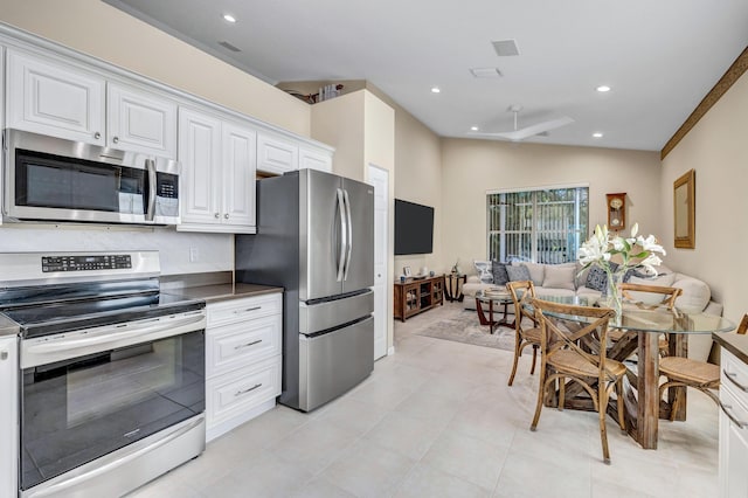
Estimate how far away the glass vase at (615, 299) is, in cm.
266.9
